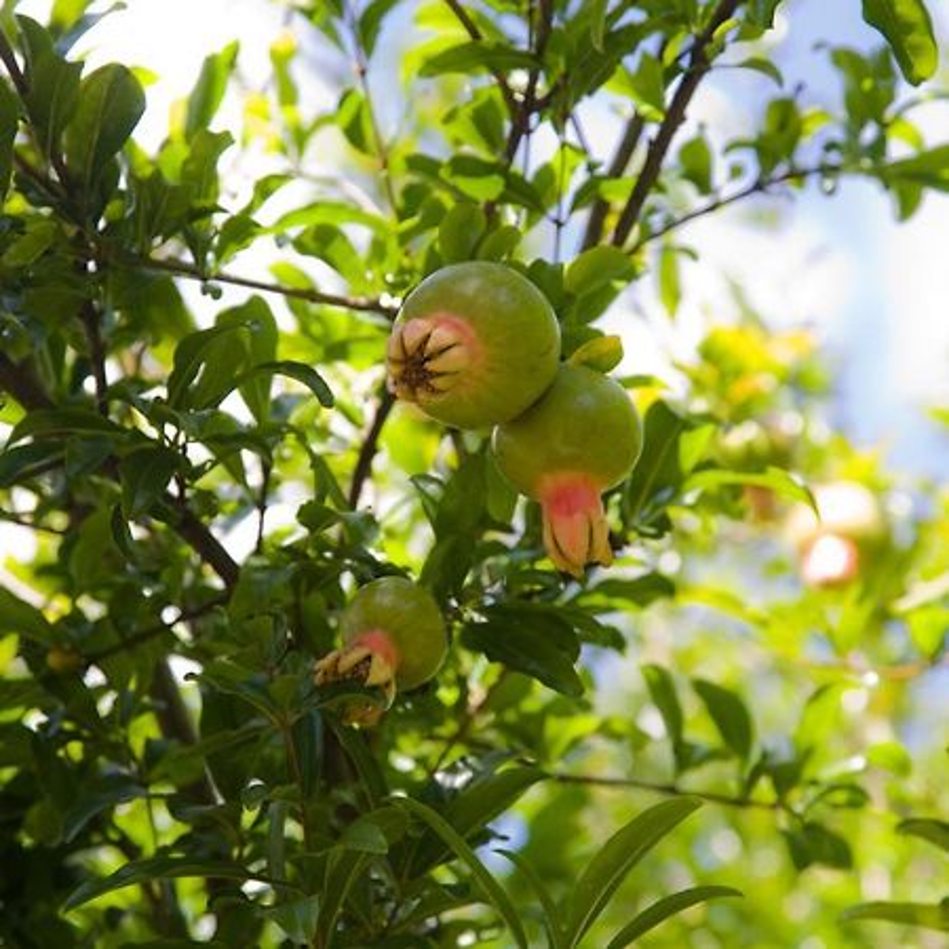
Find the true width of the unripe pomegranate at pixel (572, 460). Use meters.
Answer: 0.055
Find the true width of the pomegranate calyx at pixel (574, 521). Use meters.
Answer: 0.024
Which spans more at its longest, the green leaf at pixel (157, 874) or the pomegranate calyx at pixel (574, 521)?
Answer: green leaf
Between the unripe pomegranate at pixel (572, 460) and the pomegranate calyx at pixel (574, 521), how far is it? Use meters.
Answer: 0.025
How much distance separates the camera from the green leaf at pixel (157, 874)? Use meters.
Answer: 0.833
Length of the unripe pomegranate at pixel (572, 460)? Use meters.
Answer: 0.081
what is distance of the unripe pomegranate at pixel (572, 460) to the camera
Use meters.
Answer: 0.876
